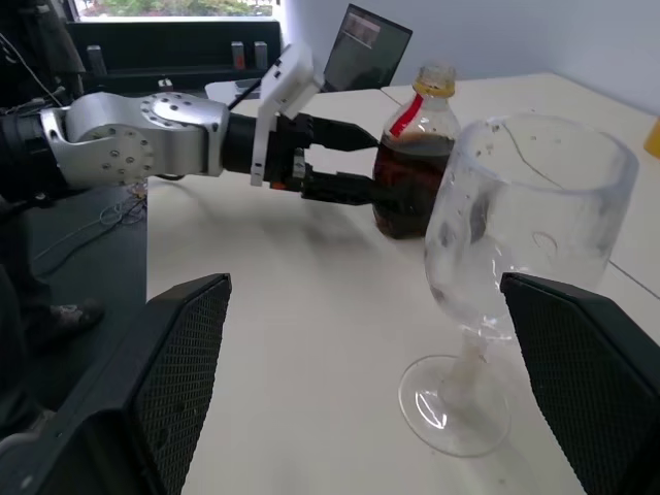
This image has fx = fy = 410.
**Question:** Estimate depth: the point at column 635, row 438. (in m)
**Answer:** 0.061 metres.

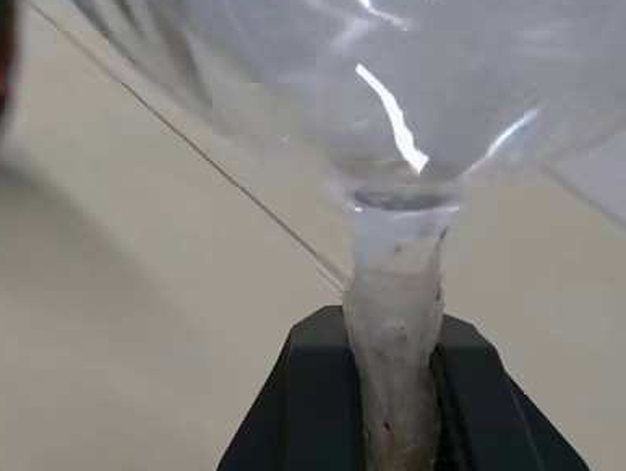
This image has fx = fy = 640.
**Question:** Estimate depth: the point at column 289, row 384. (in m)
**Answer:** 0.070 metres.

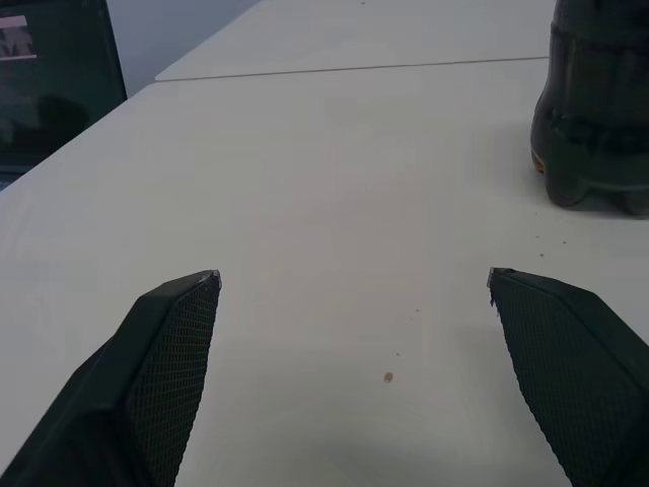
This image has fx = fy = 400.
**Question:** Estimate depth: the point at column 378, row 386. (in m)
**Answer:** 0.117 metres.

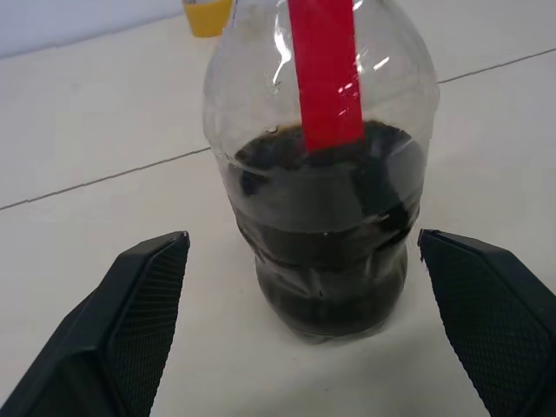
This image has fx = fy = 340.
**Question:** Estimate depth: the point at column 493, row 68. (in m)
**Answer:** 0.272 metres.

